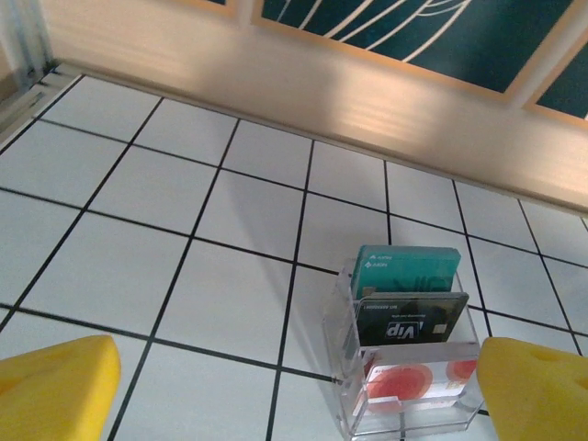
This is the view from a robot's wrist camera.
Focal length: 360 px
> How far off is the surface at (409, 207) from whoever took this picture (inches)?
roughly 17.2 inches
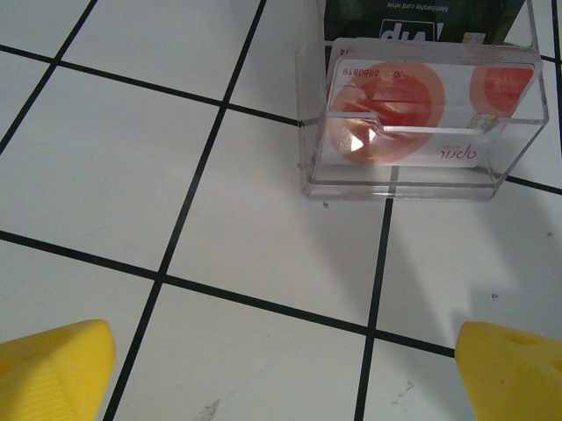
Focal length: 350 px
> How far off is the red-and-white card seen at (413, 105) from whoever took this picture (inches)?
roughly 6.1 inches
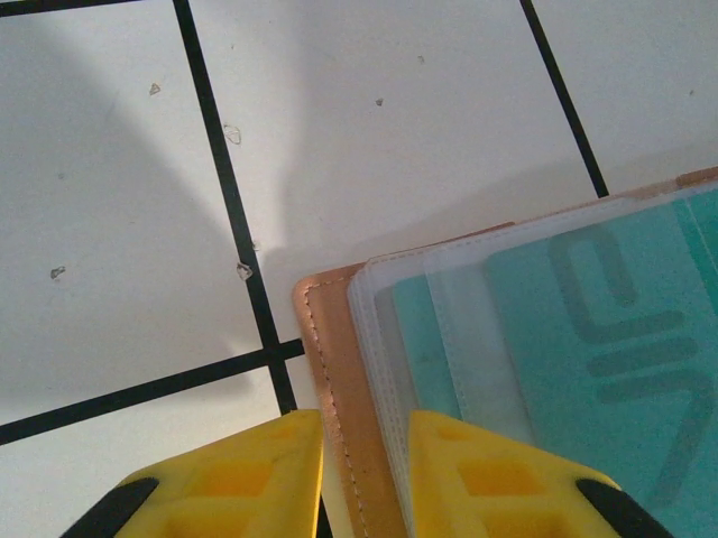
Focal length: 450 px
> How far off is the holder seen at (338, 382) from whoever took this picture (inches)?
roughly 4.0 inches
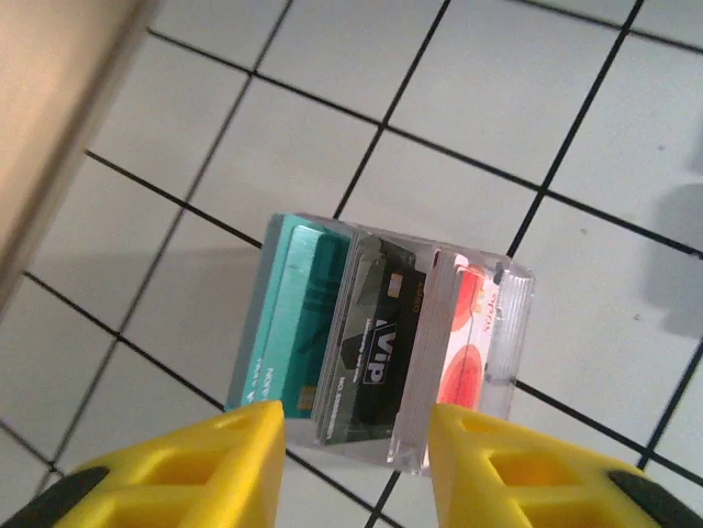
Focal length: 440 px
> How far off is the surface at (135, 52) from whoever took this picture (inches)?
roughly 12.6 inches
